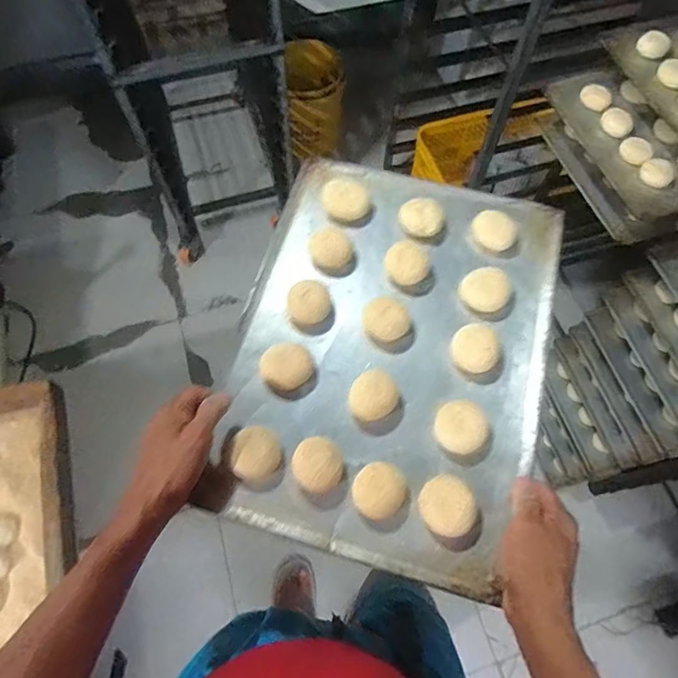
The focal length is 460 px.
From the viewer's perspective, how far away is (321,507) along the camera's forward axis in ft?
1.493

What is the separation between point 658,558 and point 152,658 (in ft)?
4.247

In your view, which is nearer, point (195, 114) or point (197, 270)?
point (197, 270)

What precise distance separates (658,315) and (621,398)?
0.228 metres

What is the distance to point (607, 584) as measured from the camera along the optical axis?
4.100 ft

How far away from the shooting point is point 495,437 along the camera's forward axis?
47.0 centimetres

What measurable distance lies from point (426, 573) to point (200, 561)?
932mm

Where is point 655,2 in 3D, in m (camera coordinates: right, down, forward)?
(0.560, -0.596, 0.821)

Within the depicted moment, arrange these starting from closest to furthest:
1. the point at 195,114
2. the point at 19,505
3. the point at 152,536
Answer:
the point at 152,536
the point at 19,505
the point at 195,114

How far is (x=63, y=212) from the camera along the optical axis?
176.2 cm

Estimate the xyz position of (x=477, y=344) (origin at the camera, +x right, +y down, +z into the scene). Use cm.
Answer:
(14.7, 0.6, 49.4)

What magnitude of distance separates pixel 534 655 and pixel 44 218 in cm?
200.6

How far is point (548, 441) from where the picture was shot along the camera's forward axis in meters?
1.316

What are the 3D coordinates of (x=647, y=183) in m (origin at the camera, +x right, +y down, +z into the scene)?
(0.506, -0.255, 0.761)

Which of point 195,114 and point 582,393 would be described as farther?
point 195,114

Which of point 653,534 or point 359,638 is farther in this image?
point 653,534

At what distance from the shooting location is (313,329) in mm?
530

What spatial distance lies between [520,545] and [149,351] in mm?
1411

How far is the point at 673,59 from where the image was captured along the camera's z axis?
77.1cm

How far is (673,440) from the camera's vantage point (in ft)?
2.919

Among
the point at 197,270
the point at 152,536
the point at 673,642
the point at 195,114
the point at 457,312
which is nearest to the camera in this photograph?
the point at 152,536

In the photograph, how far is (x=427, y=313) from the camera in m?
0.533

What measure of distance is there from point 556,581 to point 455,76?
6.126ft
